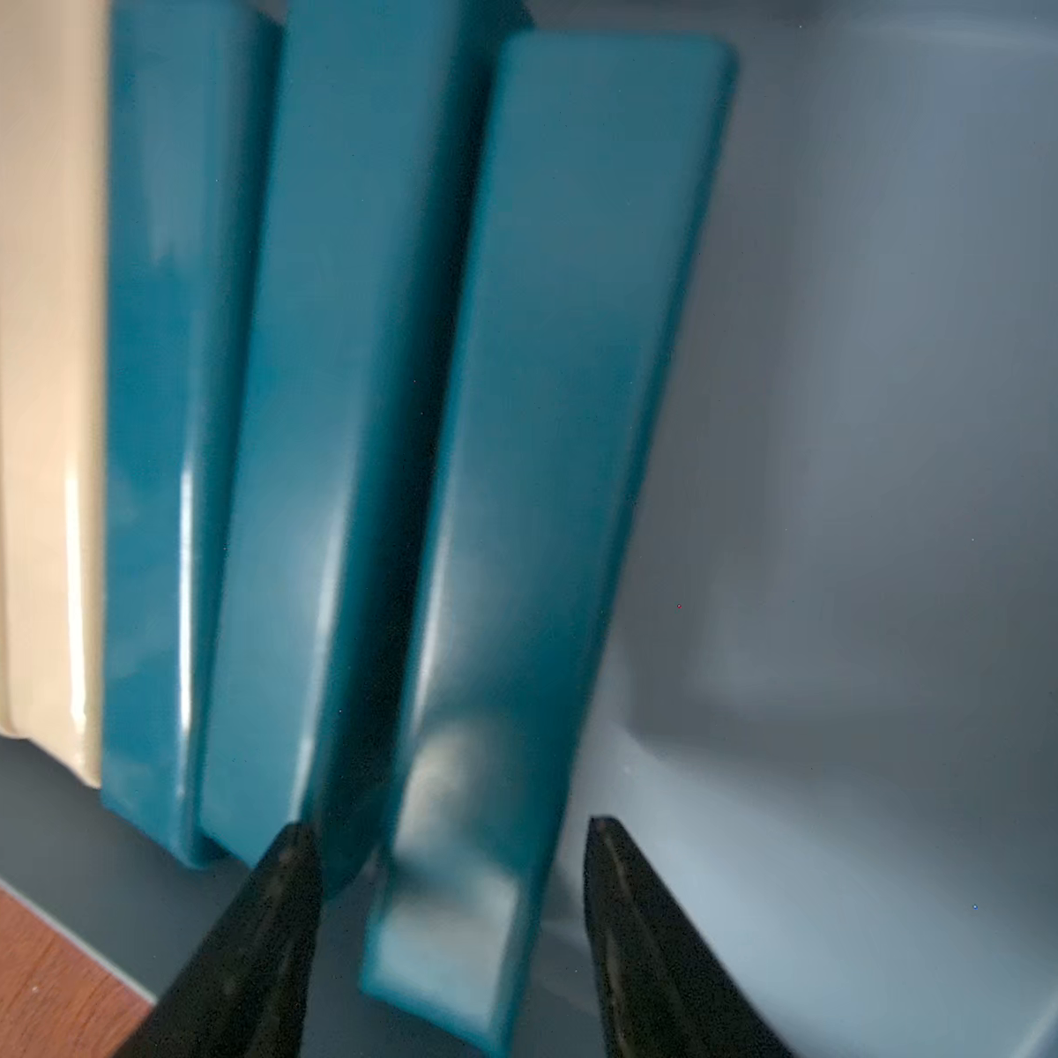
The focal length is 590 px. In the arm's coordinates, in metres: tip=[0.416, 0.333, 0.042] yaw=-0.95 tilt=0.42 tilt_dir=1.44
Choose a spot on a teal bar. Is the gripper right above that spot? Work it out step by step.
Teal bar: pixel (518, 550)
Spot straight below the gripper: (469, 863)
Offset right in the image: about 0.009 m
Offset up in the image: about 0.050 m
Image right, in the arm's axes = (cos(yaw), sin(yaw)) = (cos(-0.95), sin(-0.95)) = (0.582, -0.813)
Image up, in the arm's axes = (-sin(yaw), cos(yaw)) = (0.813, 0.582)
Move = offset right * image right + offset up * image up = 0.009 * (0.582, -0.813) + 0.050 * (0.813, 0.582) = (0.046, 0.022) m
Target = tip + move = (0.416, 0.333) + (0.046, 0.022) = (0.462, 0.355) m
Length of the move = sqrt(0.046^2 + 0.022^2) = 0.051 m
Lined up (within 0.02 m)? 0.051 >= 0.02, so no
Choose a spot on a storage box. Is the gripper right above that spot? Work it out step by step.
Storage box: pixel (920, 458)
Spot straight below the gripper: (469, 863)
Offset right in the image: about 0.062 m
Offset up in the image: about 0.061 m
Image right, in the arm's axes = (cos(yaw), sin(yaw)) = (cos(-0.95), sin(-0.95)) = (0.582, -0.813)
Image up, in the arm's axes = (-sin(yaw), cos(yaw)) = (0.813, 0.582)
Move = offset right * image right + offset up * image up = 0.062 * (0.582, -0.813) + 0.061 * (0.813, 0.582) = (0.086, -0.015) m
Target = tip + move = (0.416, 0.333) + (0.086, -0.015) = (0.502, 0.318) m
Length of the move = sqrt(0.086^2 + (-0.015)^2) = 0.087 m
Lined up (within 0.02 m)? 0.087 >= 0.02, so no
